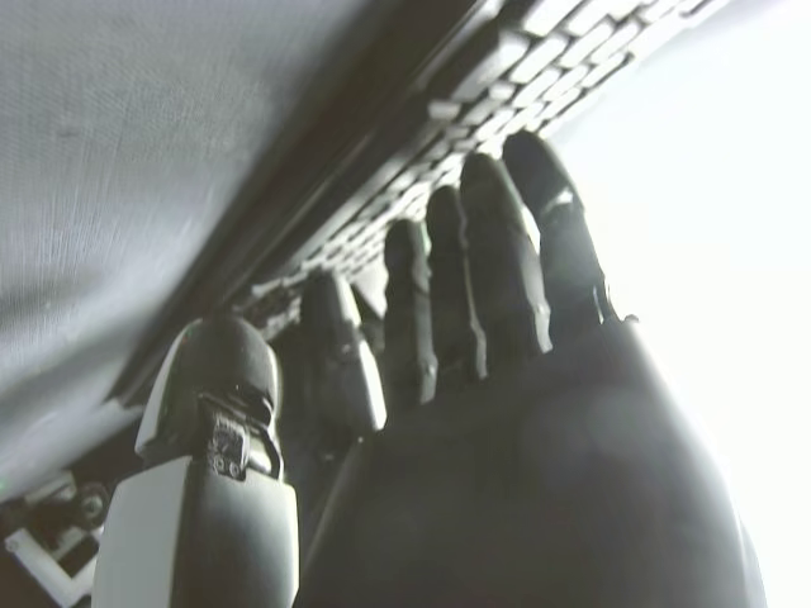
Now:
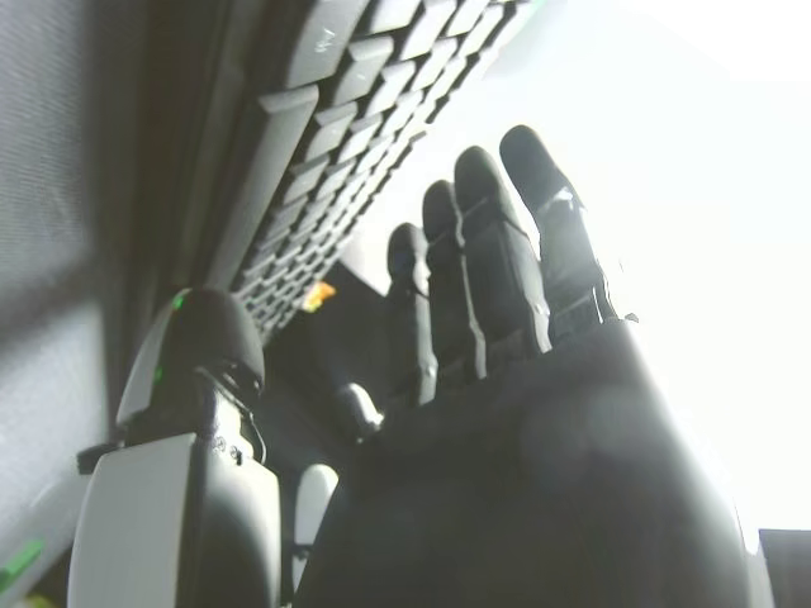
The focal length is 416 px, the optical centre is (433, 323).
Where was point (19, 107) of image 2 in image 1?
[295, 61]
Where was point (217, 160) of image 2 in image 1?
[374, 139]
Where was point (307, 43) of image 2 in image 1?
[475, 75]
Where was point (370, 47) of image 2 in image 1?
[499, 90]
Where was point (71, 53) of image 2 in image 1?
[339, 38]
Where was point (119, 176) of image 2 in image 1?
[298, 133]
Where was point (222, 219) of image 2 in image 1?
[350, 188]
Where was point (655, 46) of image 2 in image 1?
[675, 154]
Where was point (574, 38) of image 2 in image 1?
[609, 134]
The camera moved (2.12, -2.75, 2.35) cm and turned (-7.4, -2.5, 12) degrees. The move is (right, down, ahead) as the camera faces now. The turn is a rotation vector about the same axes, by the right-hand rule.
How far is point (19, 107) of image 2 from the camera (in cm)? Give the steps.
In image 1: (295, 61)
Lens distortion: too large to triangulate
Depth by eye ≈ 5.6 cm
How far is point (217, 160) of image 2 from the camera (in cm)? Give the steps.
In image 1: (374, 139)
Lens distortion: small
Without the rotation = (374, 139) rotated by (7.4, 2.5, -12) degrees = (344, 88)
Shift in x = 344 - 217 = 127 px
Pixels from centre = 344 - 433 = -89 px
Depth = (focal length × move right - pixels from centre × move ahead) / shift = (416 × 2.12 - (-89) × 2.35) / 127 = (881.92 - (-209.15)) / 127 = 1091.07 / 127 = 8.6 cm
